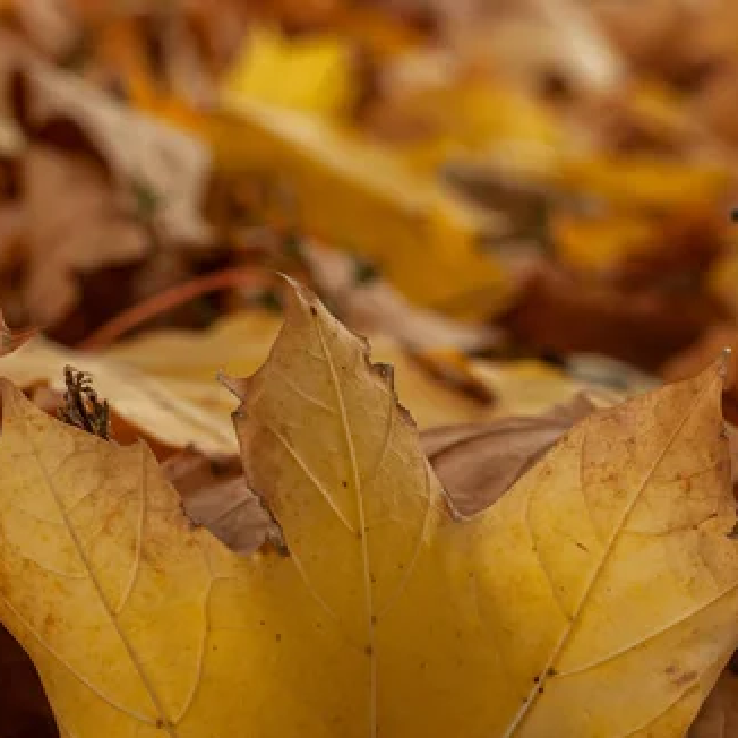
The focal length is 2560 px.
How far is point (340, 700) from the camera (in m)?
0.358
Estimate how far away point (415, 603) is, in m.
0.361
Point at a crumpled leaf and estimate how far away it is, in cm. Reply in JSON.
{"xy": [356, 616], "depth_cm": 36.0}
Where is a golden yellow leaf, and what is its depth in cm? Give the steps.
Location: (365, 204)
Opposite edges: (218, 112), (505, 295)
Apparent size = sqrt((505 - 218)^2 + (295 - 112)^2) = 340 px
Actual size ≈ 10.1 cm
Depth = focal length * actual size / apparent size = 2560 * 10.1 / 340 = 76.0 cm
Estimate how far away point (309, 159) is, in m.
0.755
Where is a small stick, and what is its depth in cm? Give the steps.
Location: (173, 302)
Opposite edges: (78, 342), (268, 270)
Apparent size = sqrt((268 - 78)^2 + (342 - 270)^2) = 203 px
Actual size ≈ 4.4 cm
Depth = focal length * actual size / apparent size = 2560 * 4.4 / 203 = 55.5 cm
